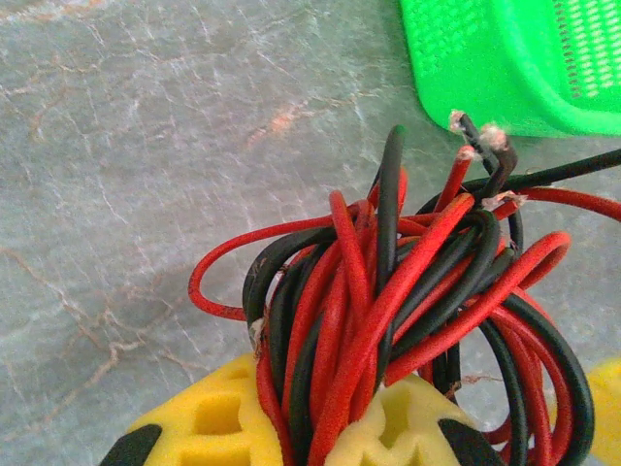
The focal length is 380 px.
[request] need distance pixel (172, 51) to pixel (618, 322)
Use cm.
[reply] 46.9 cm.
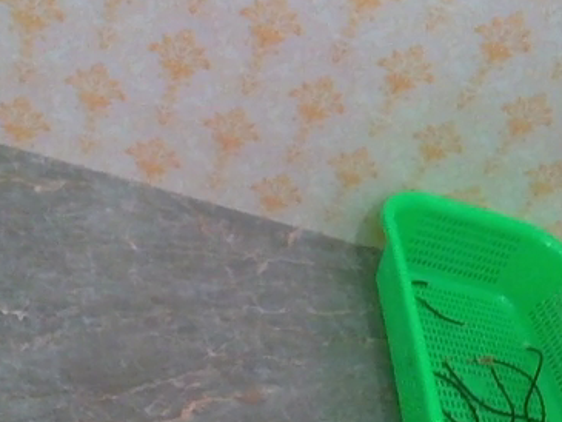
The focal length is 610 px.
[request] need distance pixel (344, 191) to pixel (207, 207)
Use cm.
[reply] 15.8 cm.
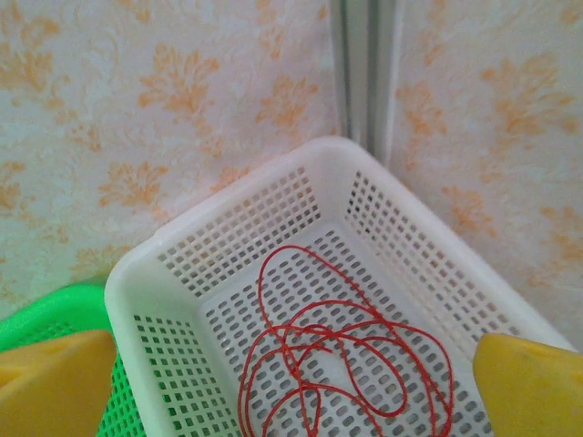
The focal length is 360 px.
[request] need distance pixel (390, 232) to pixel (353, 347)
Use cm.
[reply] 11.6 cm.
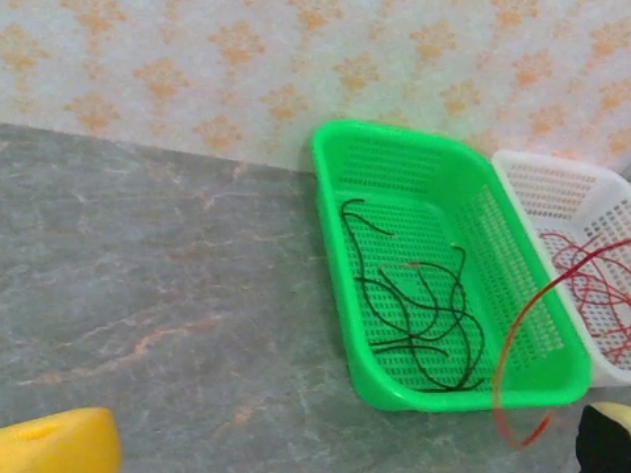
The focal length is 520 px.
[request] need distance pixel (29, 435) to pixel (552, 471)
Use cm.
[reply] 57.8 cm.
